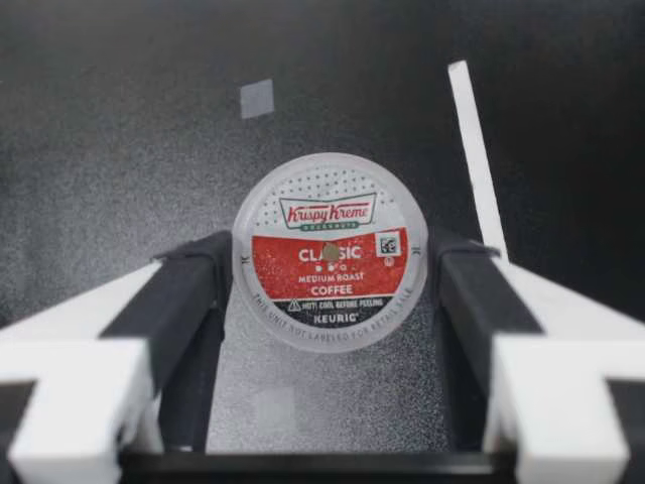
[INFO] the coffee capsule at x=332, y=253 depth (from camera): 12.5cm.
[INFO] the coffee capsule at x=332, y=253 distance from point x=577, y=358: 6.5cm.
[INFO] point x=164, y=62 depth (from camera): 37.6cm.
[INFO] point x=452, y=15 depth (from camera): 33.0cm.
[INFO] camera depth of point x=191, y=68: 36.8cm.
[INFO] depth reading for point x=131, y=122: 36.6cm.
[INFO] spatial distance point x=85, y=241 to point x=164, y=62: 11.6cm.
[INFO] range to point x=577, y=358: 6.6cm.
